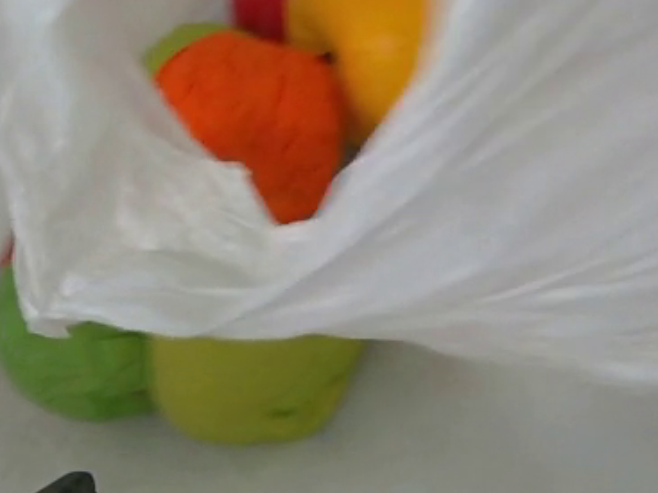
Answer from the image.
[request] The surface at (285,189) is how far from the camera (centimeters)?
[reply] 21.6
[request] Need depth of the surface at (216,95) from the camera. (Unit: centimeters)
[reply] 21.3
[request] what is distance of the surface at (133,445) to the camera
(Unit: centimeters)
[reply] 27.7
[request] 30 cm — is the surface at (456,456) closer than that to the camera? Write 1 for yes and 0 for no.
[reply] 1
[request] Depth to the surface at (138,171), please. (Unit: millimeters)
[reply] 175
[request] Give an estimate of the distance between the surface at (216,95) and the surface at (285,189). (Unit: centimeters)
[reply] 3.4
